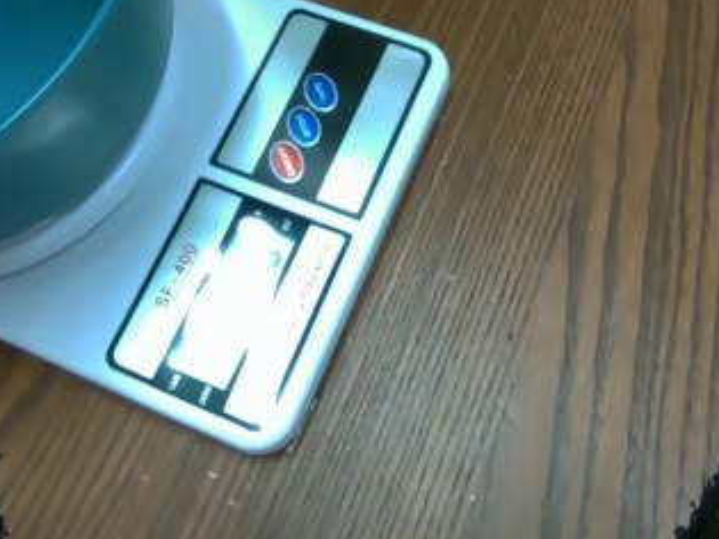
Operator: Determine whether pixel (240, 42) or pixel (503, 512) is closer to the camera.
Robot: Pixel (503, 512)
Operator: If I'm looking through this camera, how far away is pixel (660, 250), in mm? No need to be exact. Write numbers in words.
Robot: Two hundred thirty-eight millimetres
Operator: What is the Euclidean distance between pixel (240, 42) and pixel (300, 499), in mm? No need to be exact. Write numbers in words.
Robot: One hundred fifty-eight millimetres
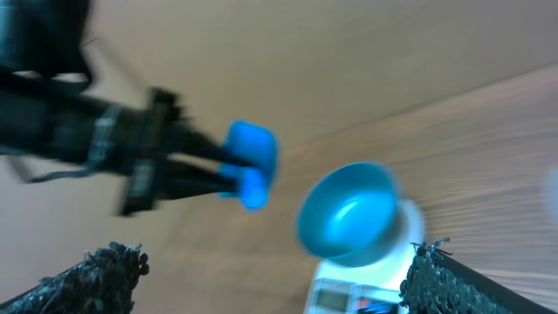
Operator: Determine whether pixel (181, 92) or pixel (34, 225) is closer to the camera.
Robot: Pixel (34, 225)
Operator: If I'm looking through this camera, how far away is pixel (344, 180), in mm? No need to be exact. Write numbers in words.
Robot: Four hundred eighty-three millimetres
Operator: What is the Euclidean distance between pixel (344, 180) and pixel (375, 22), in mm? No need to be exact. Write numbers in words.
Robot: Three hundred thirteen millimetres
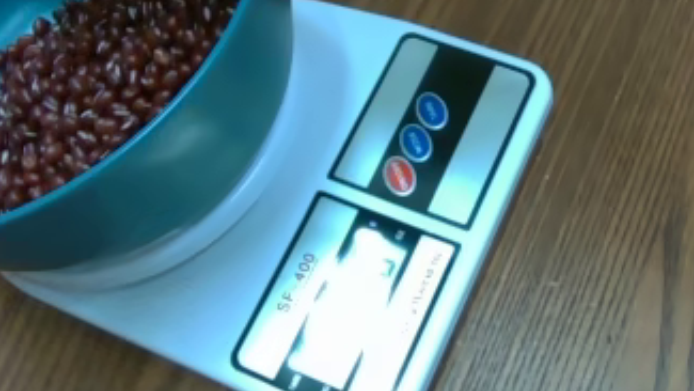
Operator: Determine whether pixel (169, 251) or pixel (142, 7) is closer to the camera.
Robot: Pixel (169, 251)
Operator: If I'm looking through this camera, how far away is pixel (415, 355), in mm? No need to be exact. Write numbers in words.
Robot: Two hundred twenty-two millimetres
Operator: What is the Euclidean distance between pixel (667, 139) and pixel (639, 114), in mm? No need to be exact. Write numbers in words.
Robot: Fifteen millimetres
